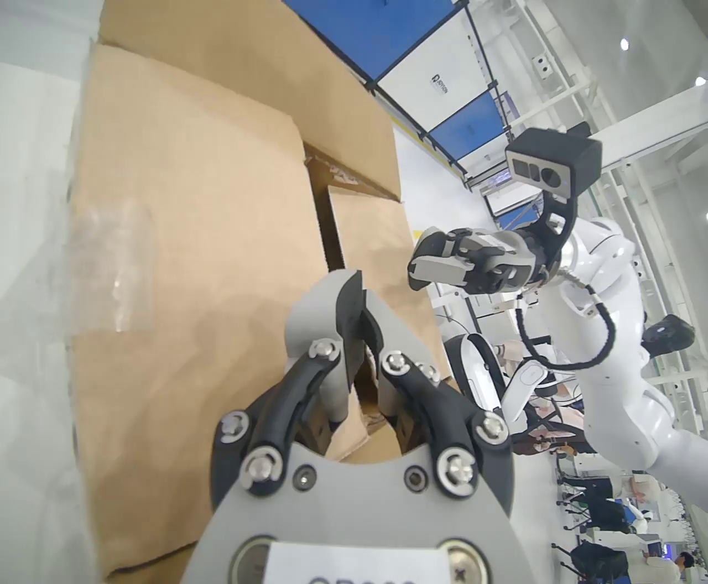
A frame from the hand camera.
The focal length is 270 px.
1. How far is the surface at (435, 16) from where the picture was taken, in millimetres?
About 2198 millimetres.
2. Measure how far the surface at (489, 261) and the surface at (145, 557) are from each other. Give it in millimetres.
About 273 millimetres.
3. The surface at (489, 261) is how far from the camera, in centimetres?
About 23.6 centimetres.
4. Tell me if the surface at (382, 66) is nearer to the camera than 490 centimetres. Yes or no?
Yes.
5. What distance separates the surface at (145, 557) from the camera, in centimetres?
About 8.0 centimetres.
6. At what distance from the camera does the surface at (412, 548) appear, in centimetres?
About 4.6 centimetres.
